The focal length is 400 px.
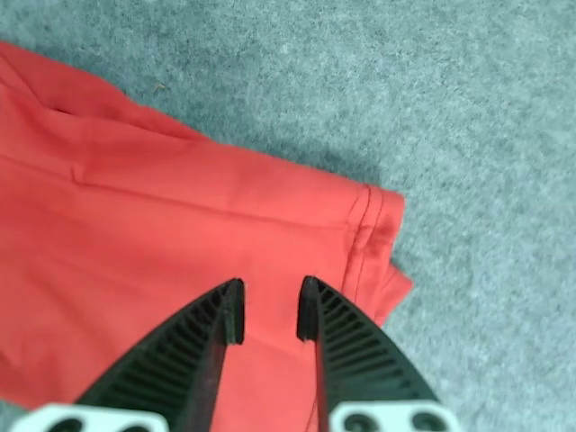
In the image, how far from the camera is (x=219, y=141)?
201 millimetres

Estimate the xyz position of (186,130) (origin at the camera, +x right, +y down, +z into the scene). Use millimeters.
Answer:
(-51, -41, 194)

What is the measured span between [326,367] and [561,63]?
0.220m

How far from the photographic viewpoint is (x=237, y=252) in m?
0.199

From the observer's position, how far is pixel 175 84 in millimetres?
197

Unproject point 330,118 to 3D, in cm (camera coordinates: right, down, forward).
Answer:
(1.8, -4.9, 20.5)

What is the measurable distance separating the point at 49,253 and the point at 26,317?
31mm

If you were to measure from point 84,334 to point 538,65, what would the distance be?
0.267 meters

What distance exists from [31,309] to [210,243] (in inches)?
3.41

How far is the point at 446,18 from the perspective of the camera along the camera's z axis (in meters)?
0.211

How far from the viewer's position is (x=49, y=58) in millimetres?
190

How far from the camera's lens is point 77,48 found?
0.191 m

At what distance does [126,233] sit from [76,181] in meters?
0.032

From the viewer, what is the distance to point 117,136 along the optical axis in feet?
0.623

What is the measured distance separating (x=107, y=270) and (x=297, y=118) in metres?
0.117

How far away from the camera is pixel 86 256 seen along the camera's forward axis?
19.1 cm

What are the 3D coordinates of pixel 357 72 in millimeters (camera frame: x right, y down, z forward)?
(32, -73, 206)

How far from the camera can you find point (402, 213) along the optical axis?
0.684 ft
